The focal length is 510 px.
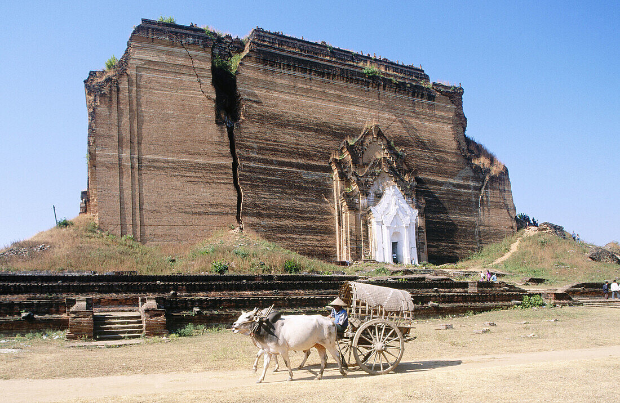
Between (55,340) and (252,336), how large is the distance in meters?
5.19

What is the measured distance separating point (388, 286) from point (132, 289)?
825 cm

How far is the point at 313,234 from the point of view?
26.2 metres

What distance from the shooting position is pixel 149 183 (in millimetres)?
22594

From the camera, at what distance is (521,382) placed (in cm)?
661

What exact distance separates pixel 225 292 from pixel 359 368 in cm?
724

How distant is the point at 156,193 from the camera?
22.7 metres

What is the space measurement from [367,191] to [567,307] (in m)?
12.4

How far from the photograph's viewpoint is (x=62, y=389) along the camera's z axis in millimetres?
6691

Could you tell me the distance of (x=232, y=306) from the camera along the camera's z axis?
1300 centimetres

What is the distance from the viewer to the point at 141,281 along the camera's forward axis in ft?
49.8

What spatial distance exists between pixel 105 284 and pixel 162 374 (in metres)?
6.60

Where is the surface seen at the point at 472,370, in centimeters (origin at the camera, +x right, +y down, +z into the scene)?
(237, 248, 745)

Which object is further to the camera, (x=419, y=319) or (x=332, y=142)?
(x=332, y=142)

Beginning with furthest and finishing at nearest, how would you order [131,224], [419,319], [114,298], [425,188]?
[425,188], [131,224], [419,319], [114,298]

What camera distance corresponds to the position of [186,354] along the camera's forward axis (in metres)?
9.11

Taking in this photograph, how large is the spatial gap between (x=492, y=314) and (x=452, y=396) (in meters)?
10.9

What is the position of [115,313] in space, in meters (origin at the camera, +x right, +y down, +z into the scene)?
(-4.58, 2.63, 11.95)

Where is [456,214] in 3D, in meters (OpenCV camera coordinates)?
(9.17, 0.79, 31.78)

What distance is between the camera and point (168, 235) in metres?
22.4

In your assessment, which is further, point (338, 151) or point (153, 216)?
point (338, 151)

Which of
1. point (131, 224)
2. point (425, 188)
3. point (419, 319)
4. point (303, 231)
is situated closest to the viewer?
point (419, 319)

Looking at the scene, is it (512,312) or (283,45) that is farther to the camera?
(283,45)
